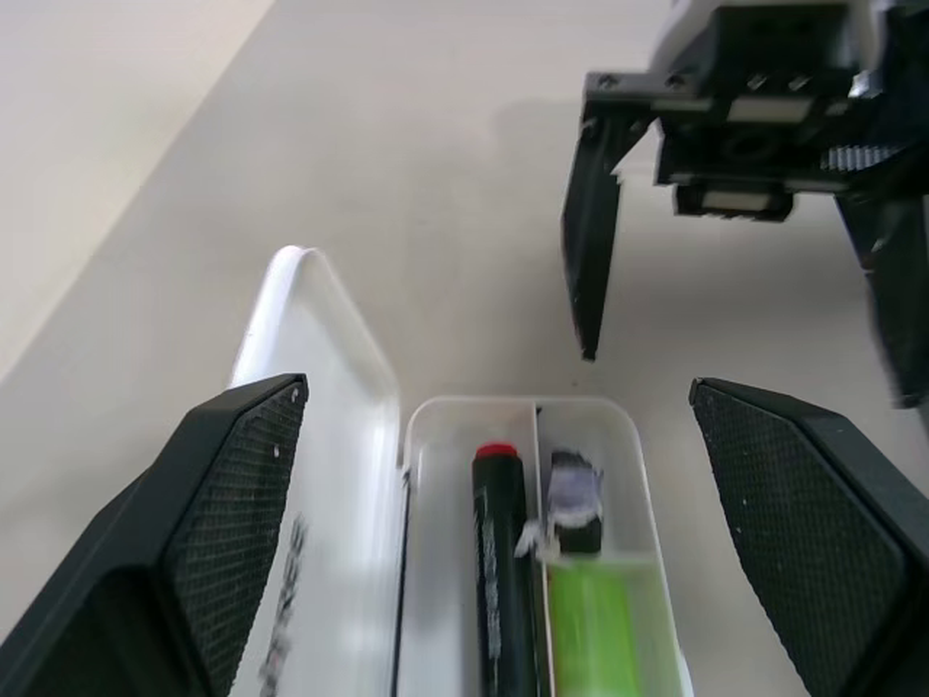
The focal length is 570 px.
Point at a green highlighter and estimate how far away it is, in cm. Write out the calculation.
Position in the image: (588, 603)
Opposite edges: (552, 634), (631, 628)
Size in pixels = √((631 − 552)² + (634 − 628)²) = 79 px
True size ≈ 2.4 cm
Depth = focal length × true size / size in pixels = 570 × 2.4 / 79 = 17.3 cm
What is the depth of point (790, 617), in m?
0.07
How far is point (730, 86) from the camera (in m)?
0.15
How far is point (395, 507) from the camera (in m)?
0.21
